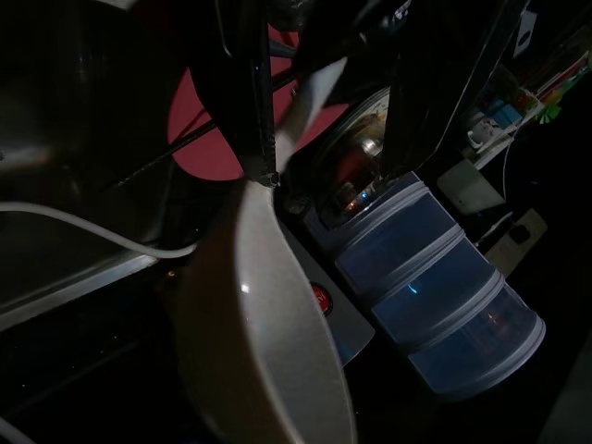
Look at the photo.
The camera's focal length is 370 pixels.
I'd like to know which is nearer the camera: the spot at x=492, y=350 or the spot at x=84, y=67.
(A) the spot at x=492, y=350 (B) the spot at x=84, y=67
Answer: (B) the spot at x=84, y=67
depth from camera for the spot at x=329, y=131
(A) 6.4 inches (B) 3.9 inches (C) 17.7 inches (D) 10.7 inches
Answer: (C) 17.7 inches
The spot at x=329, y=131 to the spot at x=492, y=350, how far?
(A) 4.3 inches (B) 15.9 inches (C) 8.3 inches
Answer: (B) 15.9 inches
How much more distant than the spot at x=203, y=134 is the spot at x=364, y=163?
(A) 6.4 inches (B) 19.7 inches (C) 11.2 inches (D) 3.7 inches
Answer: (A) 6.4 inches
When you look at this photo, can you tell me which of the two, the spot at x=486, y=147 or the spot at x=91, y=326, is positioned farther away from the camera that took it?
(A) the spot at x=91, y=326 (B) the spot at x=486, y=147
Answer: (B) the spot at x=486, y=147
